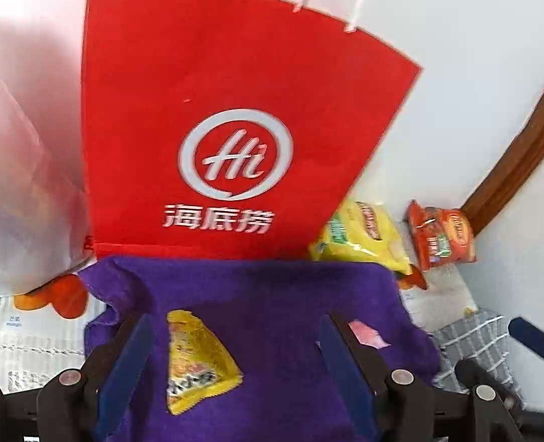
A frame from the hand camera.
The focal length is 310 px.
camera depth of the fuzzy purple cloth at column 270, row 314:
31.4 cm
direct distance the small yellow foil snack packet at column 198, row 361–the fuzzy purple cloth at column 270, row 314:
11.5 cm
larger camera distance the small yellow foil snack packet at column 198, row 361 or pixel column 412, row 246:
Pixel column 412, row 246
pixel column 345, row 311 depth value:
34.9 cm
